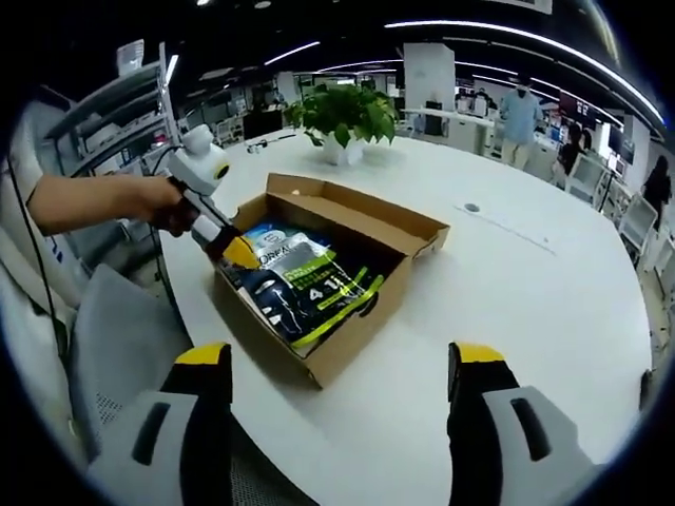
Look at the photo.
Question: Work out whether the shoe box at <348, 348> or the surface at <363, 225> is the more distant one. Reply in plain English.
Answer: Ranking the shoe box at <348, 348> and the surface at <363, 225> by depth, the farther comes out as the surface at <363, 225>.

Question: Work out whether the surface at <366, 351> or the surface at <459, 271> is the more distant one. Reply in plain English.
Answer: Ranking the surface at <366, 351> and the surface at <459, 271> by depth, the farther comes out as the surface at <459, 271>.

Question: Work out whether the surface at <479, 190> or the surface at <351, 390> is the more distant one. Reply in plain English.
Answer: Ranking the surface at <479, 190> and the surface at <351, 390> by depth, the farther comes out as the surface at <479, 190>.

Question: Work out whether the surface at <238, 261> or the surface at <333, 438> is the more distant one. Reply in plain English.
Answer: Ranking the surface at <238, 261> and the surface at <333, 438> by depth, the farther comes out as the surface at <238, 261>.

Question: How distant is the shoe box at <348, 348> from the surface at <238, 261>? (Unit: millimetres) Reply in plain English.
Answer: The segment joining the surface at <238, 261> and the shoe box at <348, 348> has a length of 163 millimeters.

